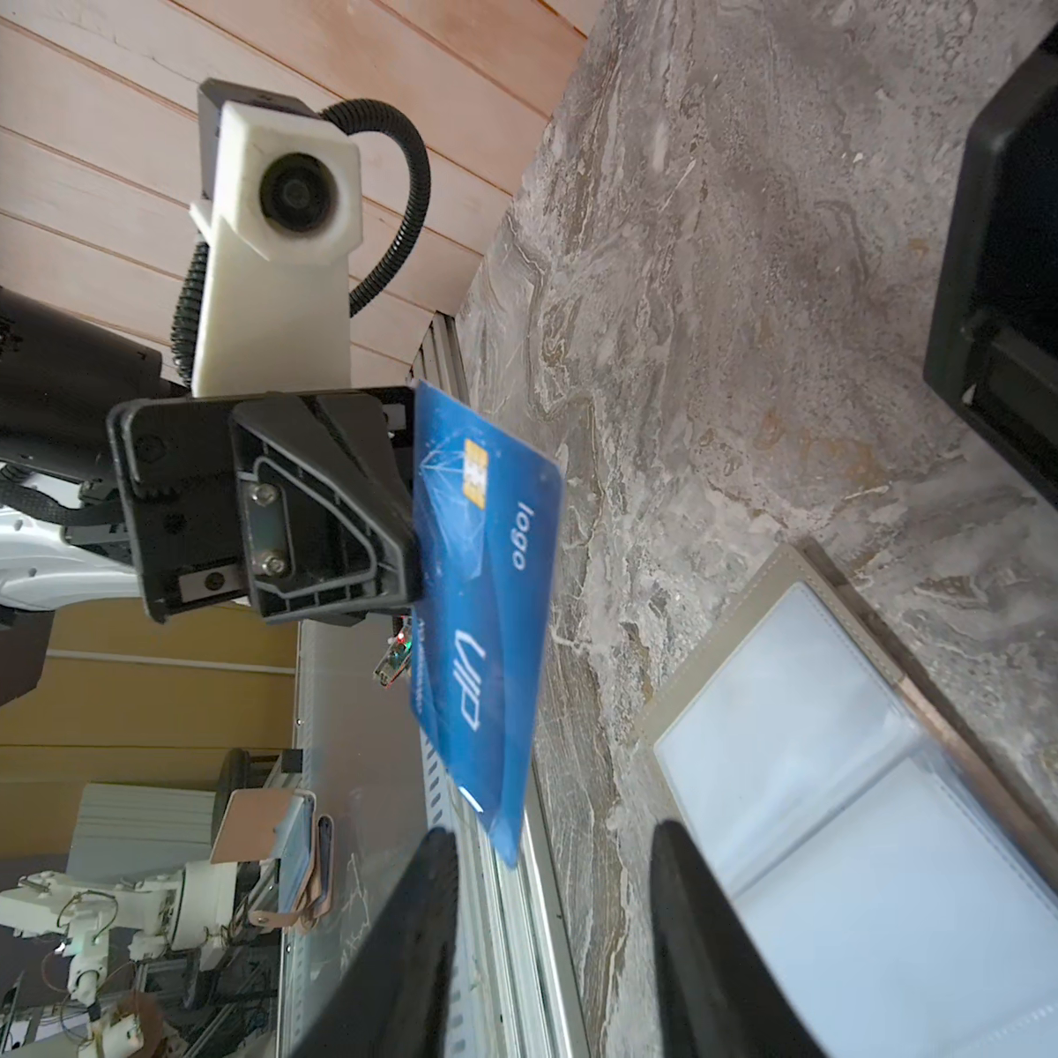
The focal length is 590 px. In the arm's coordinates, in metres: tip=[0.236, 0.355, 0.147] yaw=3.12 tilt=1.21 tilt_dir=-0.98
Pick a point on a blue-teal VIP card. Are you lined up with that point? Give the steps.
Blue-teal VIP card: at (485, 487)
Where the gripper would land if it went straight down: (921, 827)
Gap right in the image ≈ 0.001 m
Gap up in the image ≈ 0.057 m
Image right, in the arm's axes = (cos(yaw), sin(yaw)) = (cos(3.12), sin(3.12)) = (-1.000, 0.022)
Image up, in the arm's axes = (-sin(yaw), cos(yaw)) = (-0.022, -1.000)
Move = gap right × image right + gap up × image up = 0.001 × (-1.000, 0.022) + 0.057 × (-0.022, -1.000) = (-0.002, -0.057) m
New position = tip + move = (0.236, 0.355) + (-0.002, -0.057) = (0.234, 0.298) m
Distance to move = √((-0.002)² + (-0.057)²) = 0.057 m
Lined up (within 0.02 m)? 0.057 ≥ 0.02, so no
